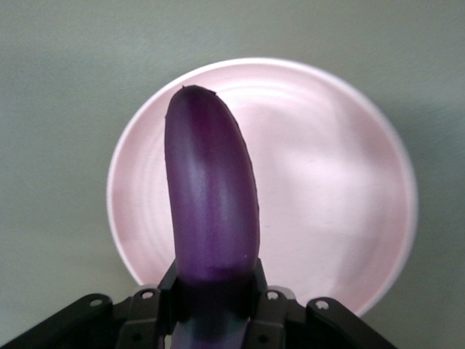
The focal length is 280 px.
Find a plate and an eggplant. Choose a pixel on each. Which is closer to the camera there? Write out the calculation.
Plate: at (336, 187), depth ≈ 18.3 cm
Eggplant: at (212, 189), depth ≈ 10.2 cm
Depths: 10.2 < 18.3
Closer to the camera: eggplant
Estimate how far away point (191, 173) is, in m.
0.102
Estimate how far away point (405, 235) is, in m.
0.174
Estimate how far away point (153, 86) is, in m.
0.192
